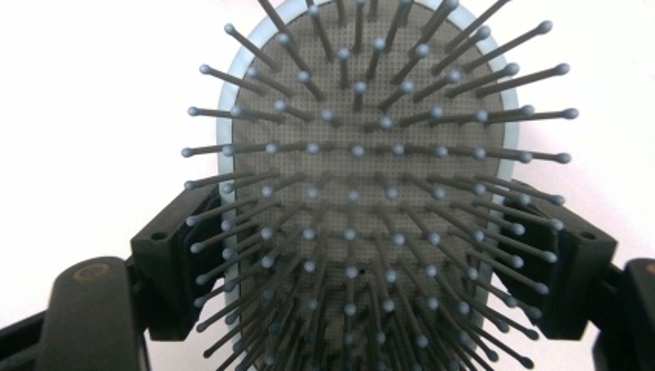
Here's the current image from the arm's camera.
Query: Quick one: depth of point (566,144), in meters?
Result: Approx. 0.152m
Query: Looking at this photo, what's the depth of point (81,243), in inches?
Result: Approx. 6.0in
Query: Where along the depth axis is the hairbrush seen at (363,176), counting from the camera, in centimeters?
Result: Approx. 8.5cm
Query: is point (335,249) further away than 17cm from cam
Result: No
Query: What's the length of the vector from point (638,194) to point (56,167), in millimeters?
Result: Approx. 265mm
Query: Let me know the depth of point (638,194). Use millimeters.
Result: Approx. 154mm
